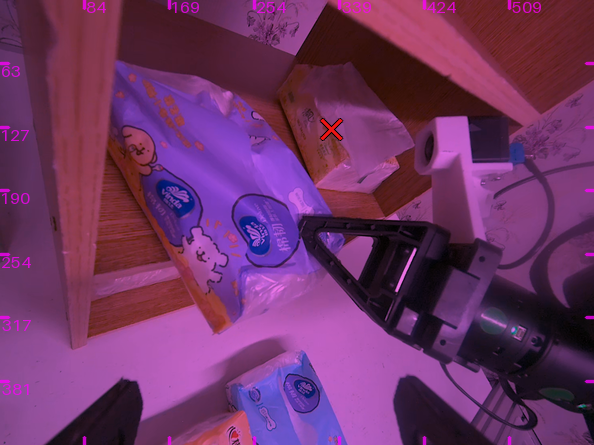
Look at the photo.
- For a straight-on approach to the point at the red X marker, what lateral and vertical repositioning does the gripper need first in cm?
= right: 5.7 / up: 5.9
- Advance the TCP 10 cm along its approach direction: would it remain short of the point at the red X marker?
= Yes
